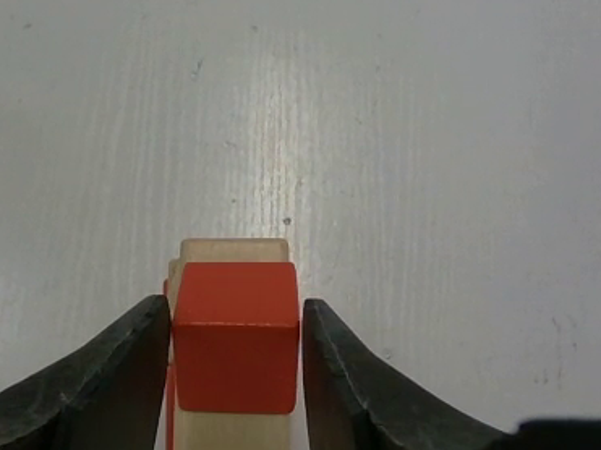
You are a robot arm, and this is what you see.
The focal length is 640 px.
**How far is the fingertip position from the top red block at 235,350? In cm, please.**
0.9cm

